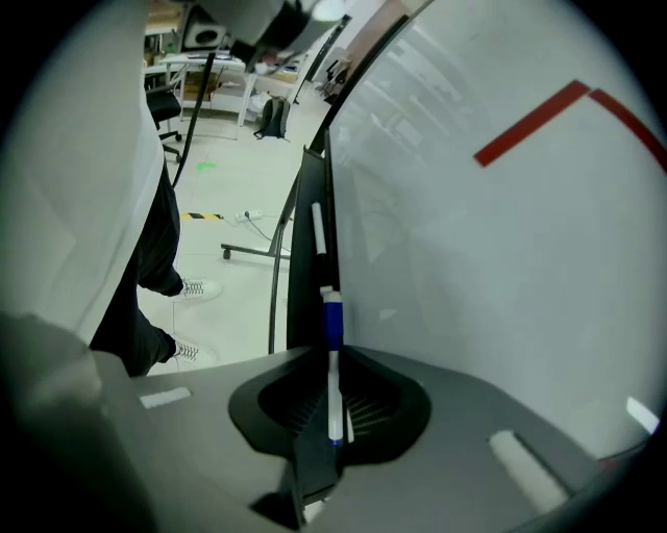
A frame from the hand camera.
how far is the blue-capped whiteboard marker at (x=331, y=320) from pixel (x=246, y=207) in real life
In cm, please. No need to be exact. Straight line: 125 centimeters.
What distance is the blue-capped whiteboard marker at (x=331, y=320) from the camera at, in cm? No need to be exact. Estimated at 11 centimeters.
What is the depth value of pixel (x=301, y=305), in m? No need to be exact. Approximately 0.13 meters.
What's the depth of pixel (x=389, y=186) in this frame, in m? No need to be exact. Roughly 0.11 meters.
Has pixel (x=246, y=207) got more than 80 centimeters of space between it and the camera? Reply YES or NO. YES
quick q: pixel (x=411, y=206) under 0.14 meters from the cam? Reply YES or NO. YES
